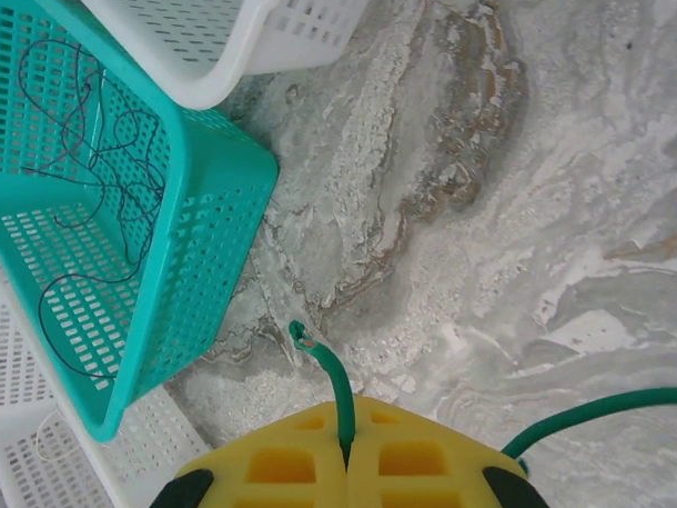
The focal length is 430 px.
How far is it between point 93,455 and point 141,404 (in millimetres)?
82

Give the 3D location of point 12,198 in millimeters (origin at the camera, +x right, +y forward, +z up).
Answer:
(-354, 470, 60)

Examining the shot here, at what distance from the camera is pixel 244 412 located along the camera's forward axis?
1.229 ft

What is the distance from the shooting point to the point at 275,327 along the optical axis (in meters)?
0.337

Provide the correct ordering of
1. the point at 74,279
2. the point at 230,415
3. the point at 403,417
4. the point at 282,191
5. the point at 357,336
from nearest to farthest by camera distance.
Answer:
the point at 403,417 → the point at 357,336 → the point at 282,191 → the point at 230,415 → the point at 74,279

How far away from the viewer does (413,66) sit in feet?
0.794

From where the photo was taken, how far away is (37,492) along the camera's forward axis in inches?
19.98

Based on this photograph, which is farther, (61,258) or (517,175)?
(61,258)

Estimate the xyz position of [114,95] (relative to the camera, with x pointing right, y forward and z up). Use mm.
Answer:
(-235, 455, 167)

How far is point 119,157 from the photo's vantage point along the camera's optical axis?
0.459m

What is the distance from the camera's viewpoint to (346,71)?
271 millimetres

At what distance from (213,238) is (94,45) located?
13.1 centimetres

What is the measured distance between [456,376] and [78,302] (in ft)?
1.139

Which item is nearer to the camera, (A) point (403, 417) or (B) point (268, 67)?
(A) point (403, 417)

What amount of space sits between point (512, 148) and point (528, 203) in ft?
0.094

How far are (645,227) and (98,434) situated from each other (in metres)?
0.359

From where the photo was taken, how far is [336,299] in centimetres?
29.5

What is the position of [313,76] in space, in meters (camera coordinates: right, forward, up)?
(-0.016, 0.288, 0.118)

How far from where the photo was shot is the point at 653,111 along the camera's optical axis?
0.177 metres

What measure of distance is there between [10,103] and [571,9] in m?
0.494

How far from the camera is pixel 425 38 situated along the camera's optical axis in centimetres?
23.5

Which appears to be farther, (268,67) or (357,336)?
(357,336)

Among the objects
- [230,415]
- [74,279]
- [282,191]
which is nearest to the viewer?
[282,191]
